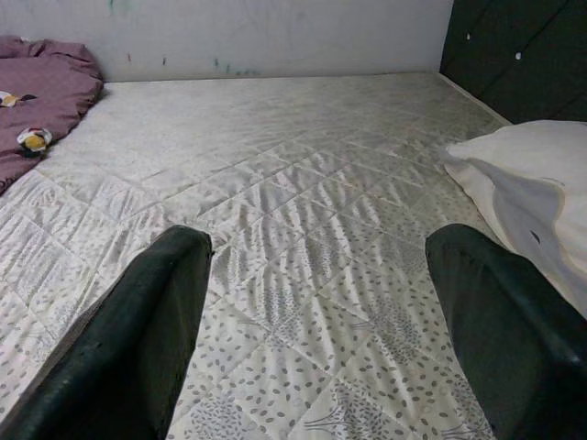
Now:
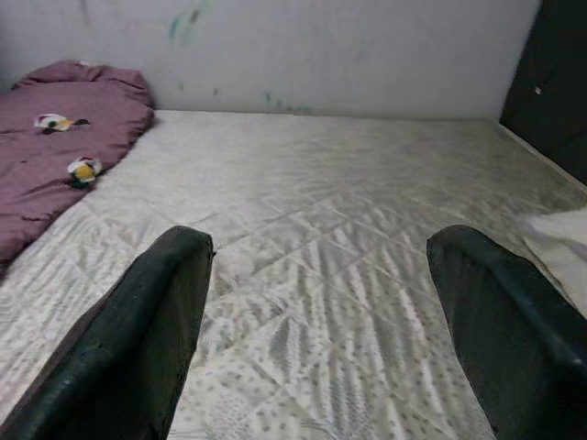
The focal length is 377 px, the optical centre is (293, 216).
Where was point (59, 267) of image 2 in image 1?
[16, 224]
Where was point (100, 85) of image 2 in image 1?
[43, 60]
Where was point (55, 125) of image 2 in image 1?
[1, 101]
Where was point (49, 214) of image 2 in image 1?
[3, 182]
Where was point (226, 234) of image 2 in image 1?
[175, 185]
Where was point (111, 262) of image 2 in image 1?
[66, 217]
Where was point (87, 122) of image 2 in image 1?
[34, 97]
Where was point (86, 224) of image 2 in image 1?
[41, 188]
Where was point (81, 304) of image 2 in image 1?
[39, 253]
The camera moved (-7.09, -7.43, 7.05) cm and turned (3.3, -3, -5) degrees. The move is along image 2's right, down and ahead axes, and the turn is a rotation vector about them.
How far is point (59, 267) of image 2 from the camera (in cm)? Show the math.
Match in image 1: (16, 224)
Lens distortion: small
With the camera's turn undone = (16, 224) rotated by (-3.3, 3, 5) degrees = (44, 223)
Parallax in y = 223 - 267 = -44 px
Pixels from centre = 223 - 216 = 7 px
Depth = (focal length · move down - pixels from centre · move ahead) / parallax = (377 · (-7.43) - 7 · 7.05) / (-44) = (-2801.11 - 49.35) / (-44) = -2850.46 / (-44) = 64.8 cm
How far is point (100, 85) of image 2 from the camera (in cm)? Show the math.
Match in image 1: (43, 60)
Lens distortion: small
With the camera's turn undone = (43, 60) rotated by (-3.3, 3, 5) degrees = (88, 70)
Parallax in y = 70 - 85 = -15 px
Pixels from centre = 70 - 216 = -146 px
Depth = (focal length · move down - pixels from centre · move ahead) / parallax = (377 · (-7.43) - (-146) · 7.05) / (-15) = (-2801.11 - (-1029.3)) / (-15) = -1771.81 / (-15) = 118.1 cm
